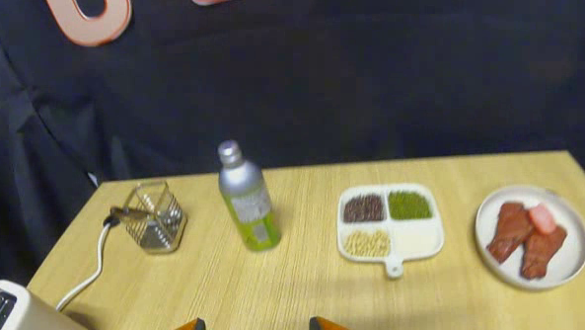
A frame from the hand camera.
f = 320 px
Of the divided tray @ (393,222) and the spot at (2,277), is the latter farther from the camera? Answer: yes
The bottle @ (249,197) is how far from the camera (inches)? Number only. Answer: 16.6
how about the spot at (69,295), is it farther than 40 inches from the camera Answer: no
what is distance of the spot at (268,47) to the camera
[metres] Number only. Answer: 0.578
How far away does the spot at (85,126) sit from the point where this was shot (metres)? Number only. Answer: 0.880
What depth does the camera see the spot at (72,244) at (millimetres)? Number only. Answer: 588
